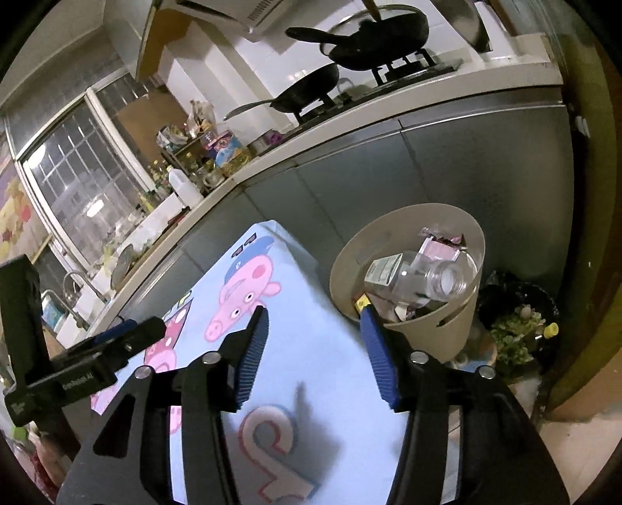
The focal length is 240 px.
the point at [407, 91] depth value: 34.2 centimeters.
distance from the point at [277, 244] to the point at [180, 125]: 129.5 centimeters.
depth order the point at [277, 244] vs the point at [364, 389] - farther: The point at [277, 244].
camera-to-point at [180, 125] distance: 115.0 centimeters.
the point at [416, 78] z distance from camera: 36.7 centimeters.
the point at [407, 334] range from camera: 22.9 centimeters.
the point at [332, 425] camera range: 15.6 centimeters.
